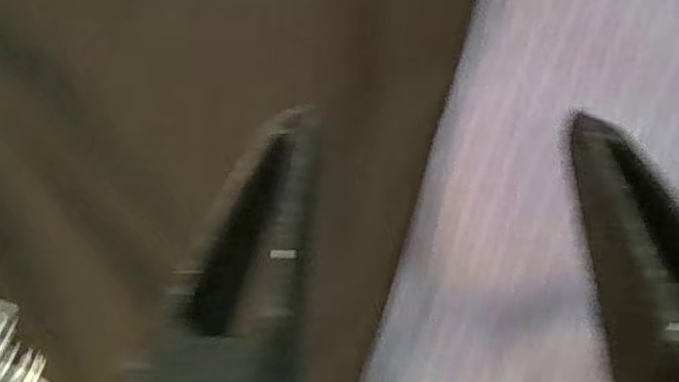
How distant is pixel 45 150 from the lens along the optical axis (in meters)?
0.284

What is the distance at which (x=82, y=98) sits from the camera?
0.265 meters

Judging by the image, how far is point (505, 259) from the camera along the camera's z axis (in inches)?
7.57

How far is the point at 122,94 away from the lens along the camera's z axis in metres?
0.253

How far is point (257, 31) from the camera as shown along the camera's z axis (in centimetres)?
21.3

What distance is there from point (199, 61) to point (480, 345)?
0.431 ft

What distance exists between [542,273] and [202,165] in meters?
0.125

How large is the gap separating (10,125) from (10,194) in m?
0.032

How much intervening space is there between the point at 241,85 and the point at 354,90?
0.141ft

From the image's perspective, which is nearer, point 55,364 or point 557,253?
point 557,253

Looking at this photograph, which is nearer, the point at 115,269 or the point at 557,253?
the point at 557,253

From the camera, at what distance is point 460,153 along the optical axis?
0.191 m

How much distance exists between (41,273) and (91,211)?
0.049 metres

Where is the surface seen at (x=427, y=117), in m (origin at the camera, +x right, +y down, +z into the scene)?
(0.026, -0.022, 0.193)

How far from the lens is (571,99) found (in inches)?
6.66

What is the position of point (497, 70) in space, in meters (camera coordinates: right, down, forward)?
(0.043, -0.033, 0.178)

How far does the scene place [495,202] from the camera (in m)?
0.189

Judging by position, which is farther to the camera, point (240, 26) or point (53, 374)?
point (53, 374)

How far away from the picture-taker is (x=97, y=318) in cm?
29.7

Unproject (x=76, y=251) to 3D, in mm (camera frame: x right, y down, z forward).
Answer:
(-110, 24, 292)
